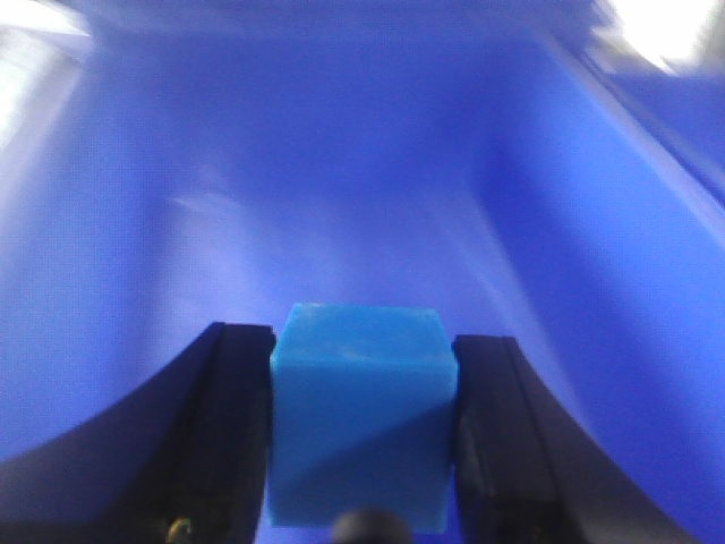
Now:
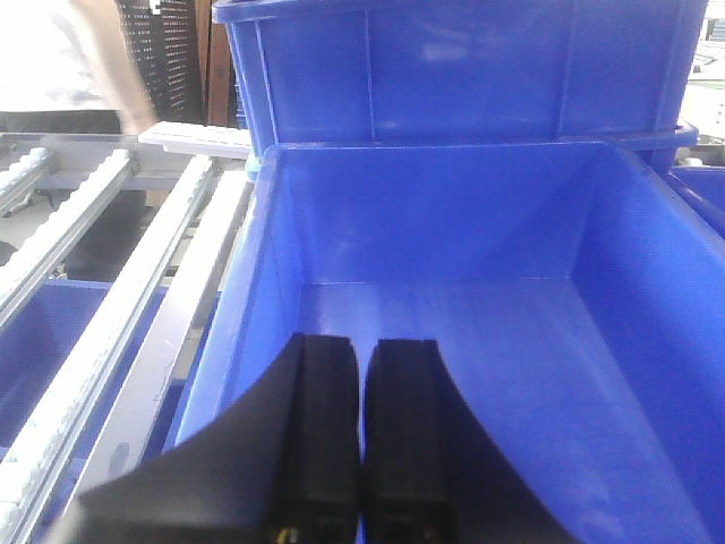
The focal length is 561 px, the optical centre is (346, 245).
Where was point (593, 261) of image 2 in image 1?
[496, 169]
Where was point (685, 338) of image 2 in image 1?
[602, 257]
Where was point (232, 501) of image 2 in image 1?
on the gripper
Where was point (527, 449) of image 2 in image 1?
hidden
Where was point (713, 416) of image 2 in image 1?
[632, 348]
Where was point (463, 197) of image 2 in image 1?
[348, 93]
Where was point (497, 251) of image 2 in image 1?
[390, 160]
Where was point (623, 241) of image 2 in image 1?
[532, 144]
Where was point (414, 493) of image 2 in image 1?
on the gripper
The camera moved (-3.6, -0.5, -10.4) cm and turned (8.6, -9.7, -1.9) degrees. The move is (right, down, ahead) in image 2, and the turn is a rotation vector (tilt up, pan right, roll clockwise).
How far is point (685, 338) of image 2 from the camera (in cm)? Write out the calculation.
Same point in image 1: (602, 257)
Lens distortion: small
Without the rotation = (602, 257) rotated by (-8.6, 9.7, 1.9) degrees = (731, 359)
Disparity in x = 731 - 685 = 46 px
Pixels from centre = 731 - 346 = 385 px
Depth = (focal length * move right - pixels from centre * move ahead) / disparity = (561 * (-3.6) - 385 * (-10.4)) / 46 = (-2019.6 - (-4004)) / 46 = 1984.4 / 46 = 43.1 cm
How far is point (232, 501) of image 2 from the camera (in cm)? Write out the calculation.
Same point in image 1: it moves with the camera, so can't triangulate
Depth by eye: about 6.5 cm
